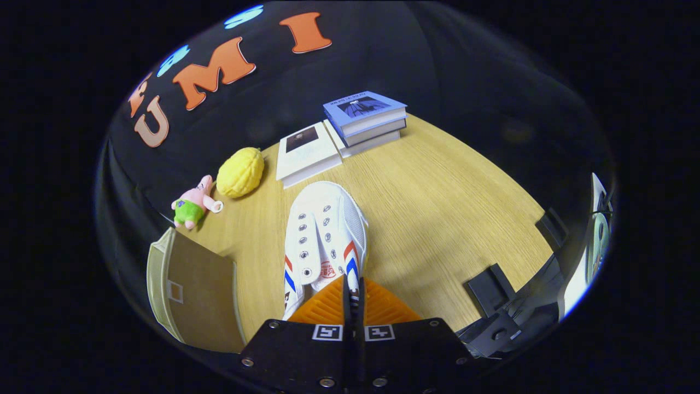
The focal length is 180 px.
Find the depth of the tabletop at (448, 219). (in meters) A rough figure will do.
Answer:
That's 0.25 m.
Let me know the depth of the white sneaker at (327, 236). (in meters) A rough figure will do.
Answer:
Somewhere near 0.15 m.
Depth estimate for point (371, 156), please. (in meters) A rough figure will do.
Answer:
Somewhere near 0.40 m.
